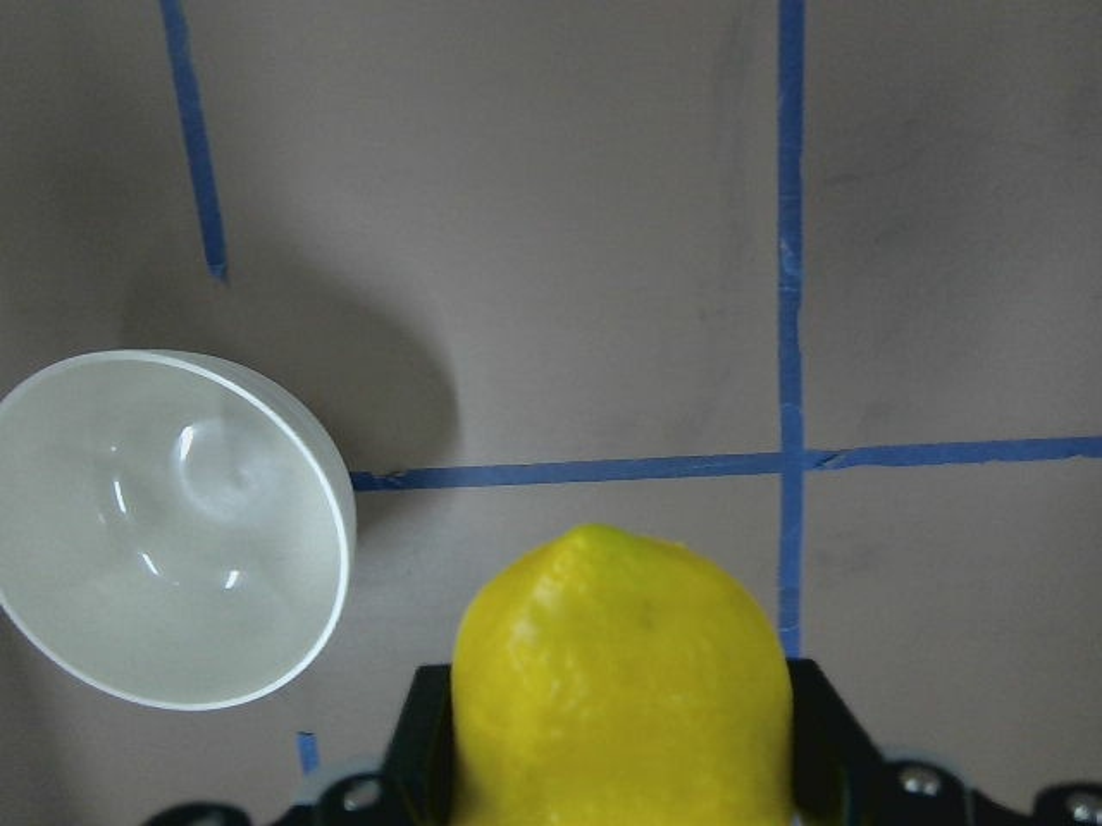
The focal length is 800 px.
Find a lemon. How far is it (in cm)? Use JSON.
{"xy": [622, 689], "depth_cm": 12.5}
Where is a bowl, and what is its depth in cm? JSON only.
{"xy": [178, 508], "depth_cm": 38.0}
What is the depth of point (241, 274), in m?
0.348
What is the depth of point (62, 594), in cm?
33.9
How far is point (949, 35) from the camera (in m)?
0.303
